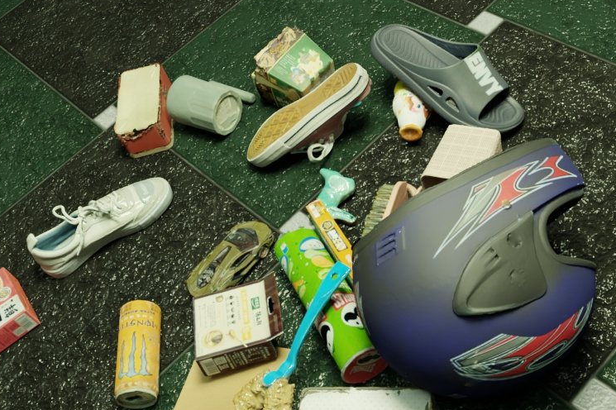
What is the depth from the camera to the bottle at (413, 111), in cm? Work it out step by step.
Edges: (401, 81), (417, 140)
Real span across the line of sight ~ 9.7 cm
Span in the image = sqrt((417 - 401)**2 + (140 - 81)**2) = 61 px
Focal length ~ 760 px
Distance from the camera = focal length * real span / span in the image = 760 * 9.7 / 61 = 120.9 cm
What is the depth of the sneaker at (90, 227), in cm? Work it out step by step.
Edges: (33, 259), (164, 178)
Real span across the line of sight ~ 24.6 cm
Span in the image = sqrt((164 - 33)**2 + (259 - 178)**2) = 154 px
Distance from the camera = focal length * real span / span in the image = 760 * 24.6 / 154 = 121.4 cm
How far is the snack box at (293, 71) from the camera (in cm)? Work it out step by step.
Edges: (262, 100), (319, 46)
Real span across the line of sight ~ 13.2 cm
Span in the image = sqrt((319 - 262)**2 + (100 - 46)**2) = 79 px
Distance from the camera = focal length * real span / span in the image = 760 * 13.2 / 79 = 127.0 cm
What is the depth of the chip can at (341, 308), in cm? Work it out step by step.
Edges: (290, 231), (371, 379)
Real span across the line of sight ~ 22.9 cm
Span in the image = sqrt((371 - 290)**2 + (379 - 231)**2) = 169 px
Distance from the camera = focal length * real span / span in the image = 760 * 22.9 / 169 = 103.0 cm
